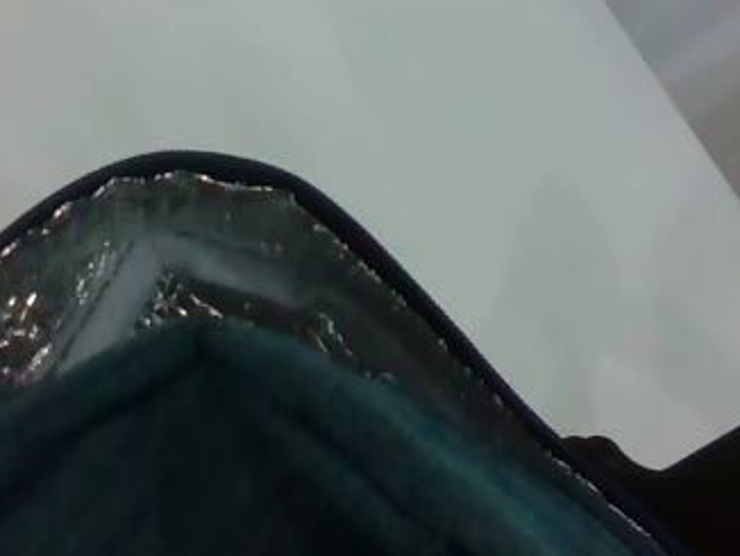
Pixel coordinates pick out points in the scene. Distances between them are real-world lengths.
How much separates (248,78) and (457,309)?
0.132 metres

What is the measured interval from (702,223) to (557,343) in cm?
25.5

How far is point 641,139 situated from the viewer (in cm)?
86.0

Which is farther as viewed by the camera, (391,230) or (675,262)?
(675,262)

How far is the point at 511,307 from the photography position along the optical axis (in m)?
0.625

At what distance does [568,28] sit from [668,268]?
18.0cm

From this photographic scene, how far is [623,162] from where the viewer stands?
0.817m

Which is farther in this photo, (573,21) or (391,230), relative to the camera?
(573,21)

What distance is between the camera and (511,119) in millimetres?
735

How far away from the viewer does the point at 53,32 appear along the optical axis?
486 mm

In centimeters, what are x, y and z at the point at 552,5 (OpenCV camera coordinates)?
(11.5, -17.1, 86.9)

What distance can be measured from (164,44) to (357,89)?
0.122 meters

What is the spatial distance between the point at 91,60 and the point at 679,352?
1.214 feet

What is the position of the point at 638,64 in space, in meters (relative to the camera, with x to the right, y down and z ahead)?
(0.180, -0.143, 0.932)

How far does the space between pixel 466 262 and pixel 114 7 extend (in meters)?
0.195

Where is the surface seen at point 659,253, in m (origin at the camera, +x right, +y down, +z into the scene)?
(0.161, -0.014, 0.783)

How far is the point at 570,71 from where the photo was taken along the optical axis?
834mm

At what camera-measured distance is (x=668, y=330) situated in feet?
2.413

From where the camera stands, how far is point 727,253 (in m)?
0.858

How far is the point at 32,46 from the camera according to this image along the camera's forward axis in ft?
1.553
